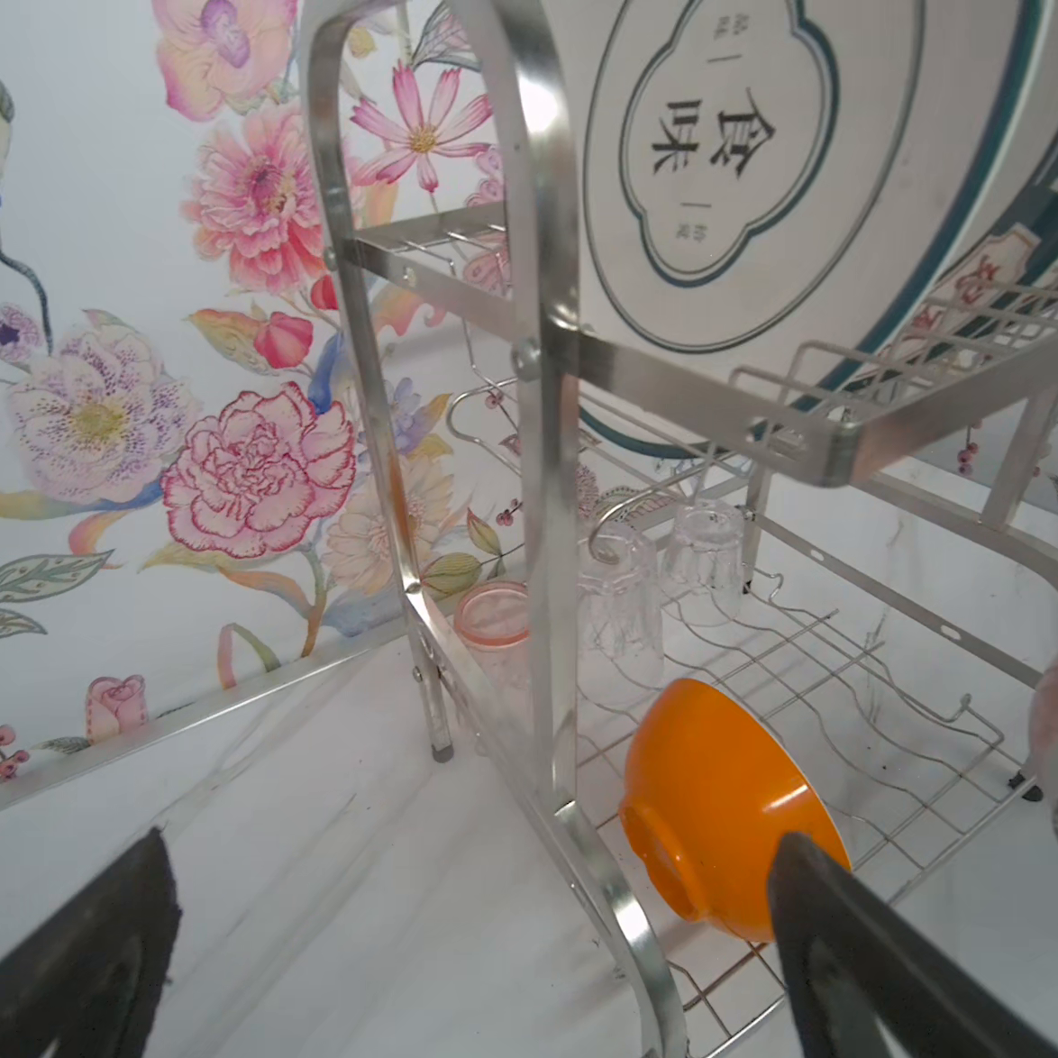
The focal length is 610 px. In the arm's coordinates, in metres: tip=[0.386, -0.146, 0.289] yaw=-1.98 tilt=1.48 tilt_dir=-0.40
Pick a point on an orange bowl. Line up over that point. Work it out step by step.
Orange bowl: pixel (712, 796)
Spot straight below the gripper: below the image
Gap right in the image ≈ 0.092 m
Gap up in the image ≈ 0.110 m
Image right, in the arm's axes = (cos(yaw), sin(yaw)) = (cos(-1.98), sin(-1.98)) = (-0.398, -0.917)
Image up, in the arm's axes = (-sin(yaw), cos(yaw)) = (0.917, -0.398)
Move = gap right · image right + gap up · image up = 0.092 · (-0.398, -0.917) + 0.110 · (0.917, -0.398) = (0.064, -0.128) m
Target = tip + move = (0.386, -0.146) + (0.064, -0.128) = (0.450, -0.274) m
Length of the move = √(0.064² + (-0.128)²) = 0.143 m
Lined up before moving (within 0.02 m)? 0.143 ≥ 0.02, so no
